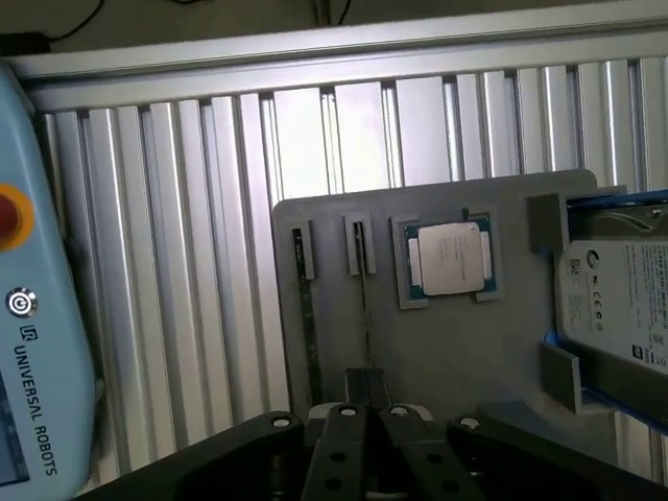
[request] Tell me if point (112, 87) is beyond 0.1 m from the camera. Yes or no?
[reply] Yes.
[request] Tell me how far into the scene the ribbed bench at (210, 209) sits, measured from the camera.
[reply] I'd say 26.9 cm.
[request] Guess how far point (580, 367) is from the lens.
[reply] 23.8 cm from the camera.
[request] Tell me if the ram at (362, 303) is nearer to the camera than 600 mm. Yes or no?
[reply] Yes.
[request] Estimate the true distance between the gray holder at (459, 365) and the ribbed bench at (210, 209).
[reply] 19.1 cm
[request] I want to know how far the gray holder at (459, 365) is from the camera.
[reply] That's 26.4 cm.
